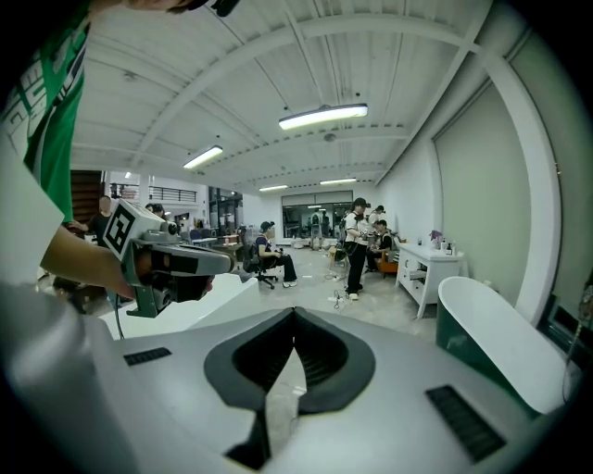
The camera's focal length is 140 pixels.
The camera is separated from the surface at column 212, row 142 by 2.23 metres.
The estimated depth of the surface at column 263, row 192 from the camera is 4.62 metres.
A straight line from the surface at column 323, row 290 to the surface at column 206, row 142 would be 3.55 metres long.
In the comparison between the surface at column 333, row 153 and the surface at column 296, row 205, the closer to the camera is the surface at column 333, row 153.
